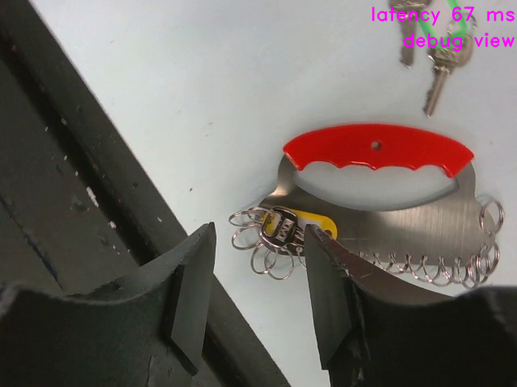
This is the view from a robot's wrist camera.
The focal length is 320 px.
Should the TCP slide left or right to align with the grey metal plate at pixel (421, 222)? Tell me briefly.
The grey metal plate at pixel (421, 222)? right.

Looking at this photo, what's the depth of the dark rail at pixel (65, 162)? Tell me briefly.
It's about 22.3cm away.

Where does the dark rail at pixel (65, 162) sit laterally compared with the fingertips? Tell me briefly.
Looks like 13.9cm left.

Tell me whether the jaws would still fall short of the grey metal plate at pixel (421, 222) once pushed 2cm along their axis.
Yep.

